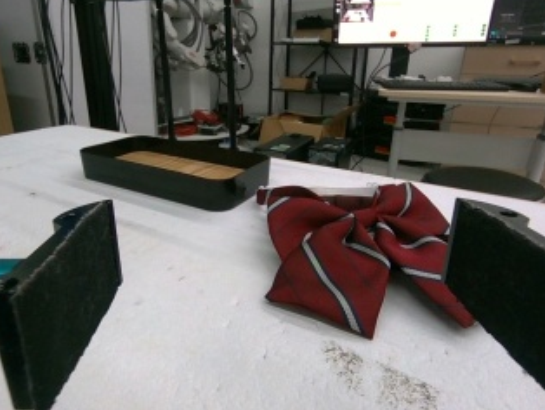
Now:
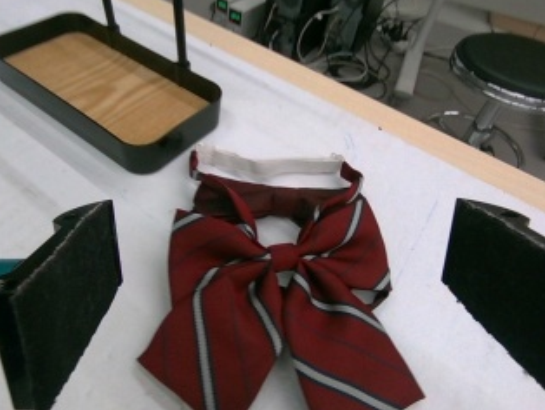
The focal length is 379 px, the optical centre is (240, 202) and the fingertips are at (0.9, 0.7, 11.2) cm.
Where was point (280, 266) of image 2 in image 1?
[364, 221]
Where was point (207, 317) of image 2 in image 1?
[319, 253]
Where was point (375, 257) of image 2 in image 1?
[435, 217]
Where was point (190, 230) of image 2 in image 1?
[282, 208]
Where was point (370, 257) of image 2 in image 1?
[431, 217]
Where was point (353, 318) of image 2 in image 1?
[437, 243]
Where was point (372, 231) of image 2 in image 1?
[425, 201]
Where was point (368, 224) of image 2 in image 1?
[420, 196]
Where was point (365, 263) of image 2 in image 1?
[428, 220]
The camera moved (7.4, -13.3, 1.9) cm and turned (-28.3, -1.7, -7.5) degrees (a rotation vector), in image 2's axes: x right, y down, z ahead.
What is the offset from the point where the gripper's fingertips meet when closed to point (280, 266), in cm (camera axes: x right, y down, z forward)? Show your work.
Match in image 1: (364, 221)
Lens distortion: small
With the camera's turn undone = (364, 221) rotated by (28.3, 1.7, 7.5) degrees = (398, 41)
Shift in y = 41 - 266 = -225 px
Pixels from centre = 41 - 202 = -161 px
Depth = (focal length * move down - pixels from centre * move ahead) / shift = (379 * (-13.3) - (-161) * 1.9) / (-225) = (-5040.7 - (-305.9)) / (-225) = -4734.8 / (-225) = 21.0 cm
Right of the camera = (x - centre x) * depth / focal length = (280 - 240) * 21.0 / 379 = 2.2 cm
Down from the camera = (y - centre y) * depth / focal length = (266 - 202) * 21.0 / 379 = 3.5 cm
From the fingertips = (right, down, depth) - fingertips = (2.2, 3.5, 21.0) - (0.9, 0.7, 11.2) = (1.3, 2.8, 9.8) cm
Between the fingers? no
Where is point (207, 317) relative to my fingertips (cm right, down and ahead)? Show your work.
Match in image 1: (319, 253)
Lens distortion: small
With the camera's turn undone = (319, 253) rotated by (28.3, 1.7, 7.5) degrees = (341, 71)
Shift in y = 71 - 317 = -246 px
Pixels from centre = 71 - 202 = -131 px
Depth = (focal length * move down - pixels from centre * move ahead) / shift = (379 * (-13.3) - (-131) * 1.9) / (-246) = (-5040.7 - (-248.9)) / (-246) = -4791.8 / (-246) = 19.5 cm
Right of the camera = (x - centre x) * depth / focal length = (207 - 240) * 19.5 / 379 = -1.7 cm
Down from the camera = (y - centre y) * depth / focal length = (317 - 202) * 19.5 / 379 = 5.9 cm
From the fingertips = (right, down, depth) - fingertips = (-1.7, 5.9, 19.5) - (0.9, 0.7, 11.2) = (-2.6, 5.2, 8.3) cm
Between the fingers? no
